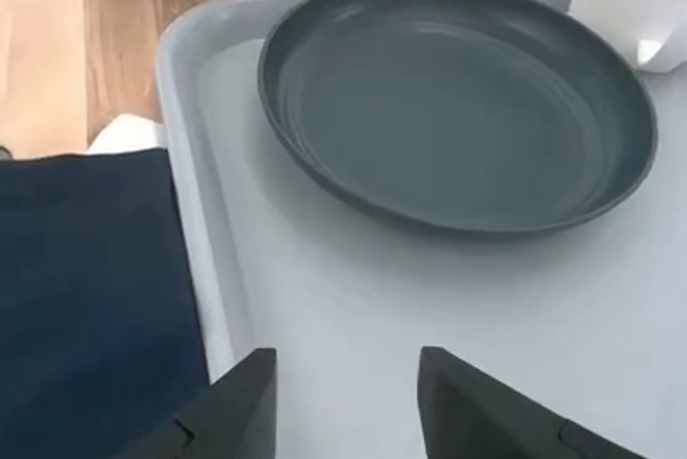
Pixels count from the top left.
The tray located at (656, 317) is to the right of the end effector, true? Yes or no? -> yes
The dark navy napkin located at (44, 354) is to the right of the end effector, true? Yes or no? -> no
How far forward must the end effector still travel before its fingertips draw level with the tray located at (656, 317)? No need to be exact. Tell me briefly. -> 130 millimeters or so.
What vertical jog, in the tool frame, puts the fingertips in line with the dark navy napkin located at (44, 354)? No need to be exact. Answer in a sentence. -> Shift 48 millimeters down.
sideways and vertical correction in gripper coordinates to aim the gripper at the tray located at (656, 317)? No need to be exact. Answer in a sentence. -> It's 149 millimeters right and 50 millimeters down in the gripper's frame.
